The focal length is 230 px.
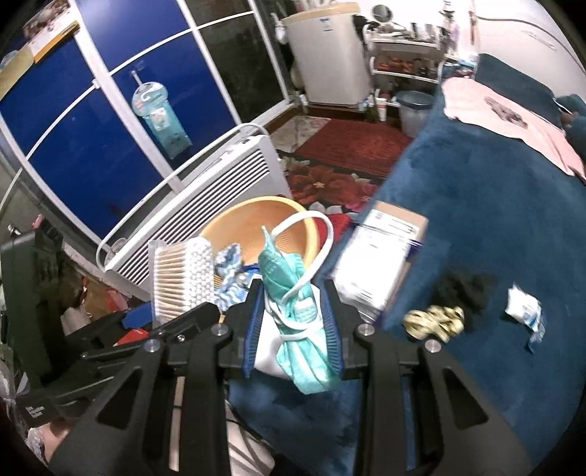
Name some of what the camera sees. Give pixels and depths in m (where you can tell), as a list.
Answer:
- teal face mask [293, 293]: 0.108 m
- small white packet [524, 308]
- cardboard box [381, 256]: 0.234 m
- blue bed cover [476, 219]: 0.331 m
- gold scrunchie [436, 320]: 0.236 m
- dark scrunchie [465, 291]: 0.224 m

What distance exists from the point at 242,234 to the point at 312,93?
154.9 cm

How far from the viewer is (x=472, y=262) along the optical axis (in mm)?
288

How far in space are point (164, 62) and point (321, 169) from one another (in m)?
1.18

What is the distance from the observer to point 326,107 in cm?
157.1

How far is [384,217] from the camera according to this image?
0.30 metres

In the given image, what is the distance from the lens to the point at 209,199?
0.68 meters

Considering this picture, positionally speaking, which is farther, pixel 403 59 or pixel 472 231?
pixel 403 59

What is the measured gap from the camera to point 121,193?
1.05 metres

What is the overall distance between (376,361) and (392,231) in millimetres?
254

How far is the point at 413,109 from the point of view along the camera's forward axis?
1028 millimetres

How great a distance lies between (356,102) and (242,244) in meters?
1.45

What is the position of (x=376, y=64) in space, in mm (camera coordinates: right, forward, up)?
(600, 1137, 1163)

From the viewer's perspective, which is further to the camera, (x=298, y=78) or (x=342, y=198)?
(x=298, y=78)

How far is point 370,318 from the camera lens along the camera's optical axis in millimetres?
217

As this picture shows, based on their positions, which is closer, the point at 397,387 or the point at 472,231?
the point at 397,387

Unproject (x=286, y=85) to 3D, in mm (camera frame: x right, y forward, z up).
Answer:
(-25, 1655, 1299)

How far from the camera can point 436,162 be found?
1.472 ft
